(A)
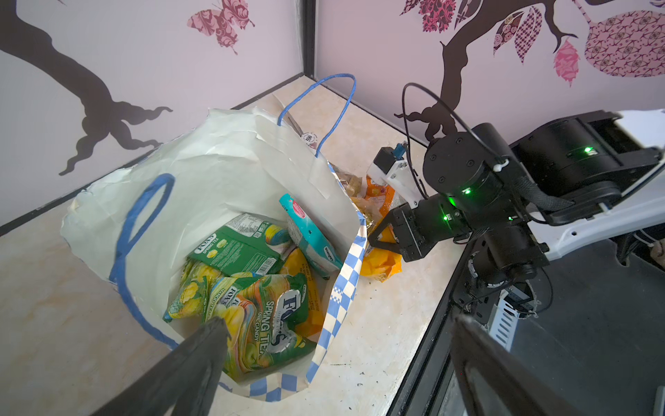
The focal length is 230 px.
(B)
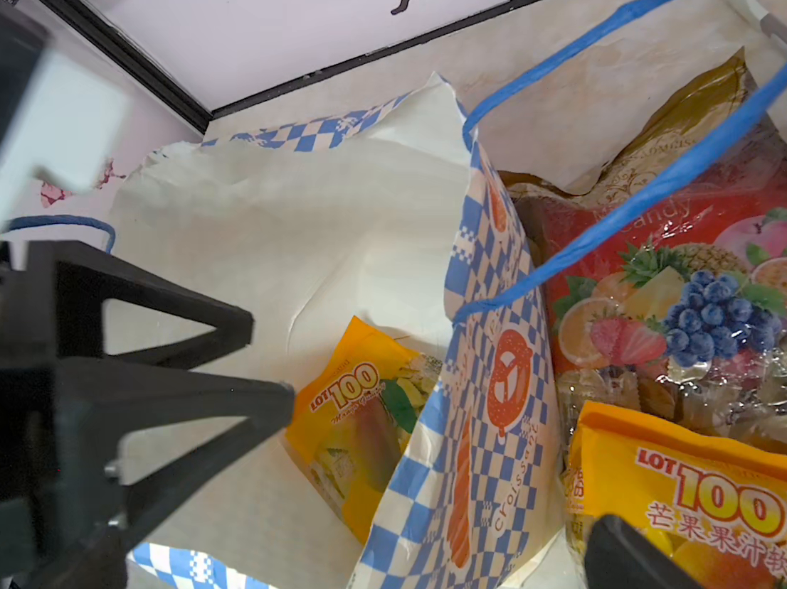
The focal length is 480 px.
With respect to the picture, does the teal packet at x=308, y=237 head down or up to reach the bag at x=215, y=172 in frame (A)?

up

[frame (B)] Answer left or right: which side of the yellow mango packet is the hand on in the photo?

left

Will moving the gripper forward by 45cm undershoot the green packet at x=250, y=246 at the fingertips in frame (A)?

no

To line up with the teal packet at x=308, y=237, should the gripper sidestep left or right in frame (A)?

left

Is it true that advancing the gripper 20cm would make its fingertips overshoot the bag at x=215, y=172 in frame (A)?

no

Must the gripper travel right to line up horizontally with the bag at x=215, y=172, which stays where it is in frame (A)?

no

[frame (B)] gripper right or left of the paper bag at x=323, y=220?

right

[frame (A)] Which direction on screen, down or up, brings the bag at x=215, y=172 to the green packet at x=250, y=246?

down

